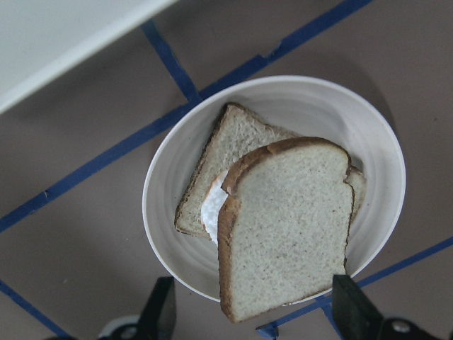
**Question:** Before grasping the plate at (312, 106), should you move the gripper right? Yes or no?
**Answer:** Yes

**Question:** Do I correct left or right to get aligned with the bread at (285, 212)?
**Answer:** Right

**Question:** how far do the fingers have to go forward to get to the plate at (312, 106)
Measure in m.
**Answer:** 0.081 m

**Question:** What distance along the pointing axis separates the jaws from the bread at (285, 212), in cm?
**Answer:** 6.9 cm

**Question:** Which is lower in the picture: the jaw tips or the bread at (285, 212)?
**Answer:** The jaw tips

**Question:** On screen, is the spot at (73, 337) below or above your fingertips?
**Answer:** Below

